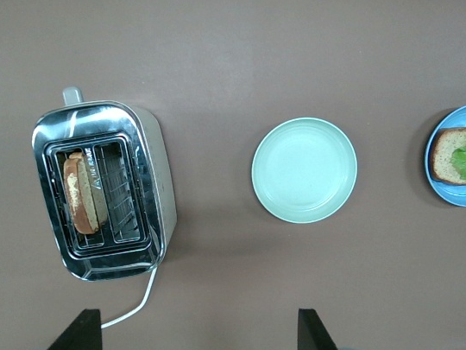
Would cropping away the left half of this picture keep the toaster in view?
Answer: no
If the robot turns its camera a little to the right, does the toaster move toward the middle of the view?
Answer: no
